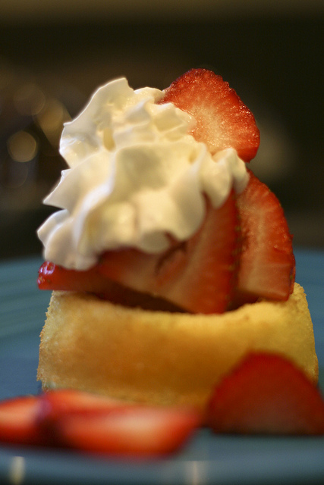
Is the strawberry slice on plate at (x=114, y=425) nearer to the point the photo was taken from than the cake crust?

Yes.

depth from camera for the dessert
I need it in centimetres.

25.4

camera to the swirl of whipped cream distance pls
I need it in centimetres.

26.1

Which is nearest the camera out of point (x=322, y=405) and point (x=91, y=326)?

point (x=322, y=405)

